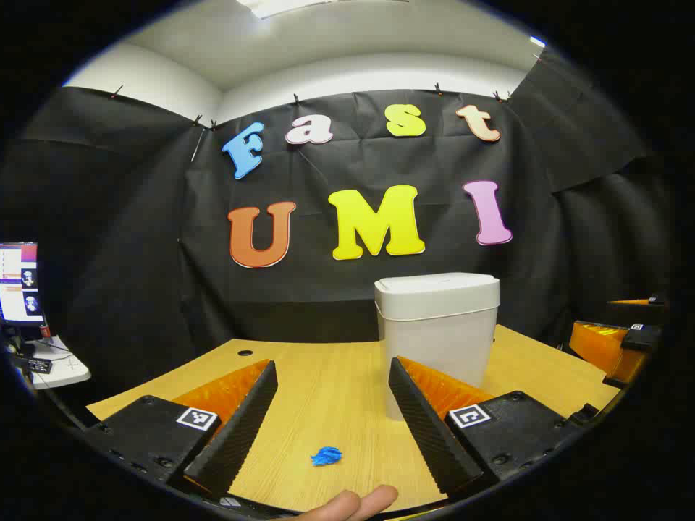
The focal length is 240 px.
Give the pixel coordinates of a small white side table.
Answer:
(57, 365)

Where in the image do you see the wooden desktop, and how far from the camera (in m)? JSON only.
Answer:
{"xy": [325, 391], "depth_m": 0.428}

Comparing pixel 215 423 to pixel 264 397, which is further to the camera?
pixel 264 397

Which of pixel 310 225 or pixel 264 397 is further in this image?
pixel 310 225

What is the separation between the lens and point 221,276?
0.789 m

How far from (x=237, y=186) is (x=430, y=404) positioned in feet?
3.241

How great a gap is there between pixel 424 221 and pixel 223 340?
93.5cm

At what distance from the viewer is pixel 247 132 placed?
849mm

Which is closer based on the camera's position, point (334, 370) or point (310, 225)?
point (334, 370)

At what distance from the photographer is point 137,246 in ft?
1.869

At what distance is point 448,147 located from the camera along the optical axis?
0.804 meters

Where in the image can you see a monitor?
[14, 282]

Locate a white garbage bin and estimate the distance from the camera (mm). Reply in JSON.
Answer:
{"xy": [437, 325], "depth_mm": 275}

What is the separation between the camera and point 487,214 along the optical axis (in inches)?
29.77

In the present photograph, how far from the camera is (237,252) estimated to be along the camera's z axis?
80.3 centimetres

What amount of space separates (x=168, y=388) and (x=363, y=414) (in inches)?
17.93

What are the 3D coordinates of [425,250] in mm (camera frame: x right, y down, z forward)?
(280, -44, 799)

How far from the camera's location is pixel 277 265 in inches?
31.61

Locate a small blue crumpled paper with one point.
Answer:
[326,456]

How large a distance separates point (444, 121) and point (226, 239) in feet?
3.669

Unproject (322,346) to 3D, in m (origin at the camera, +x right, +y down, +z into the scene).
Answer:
(-0.080, 0.324, 0.713)

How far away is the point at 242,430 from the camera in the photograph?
6.6cm
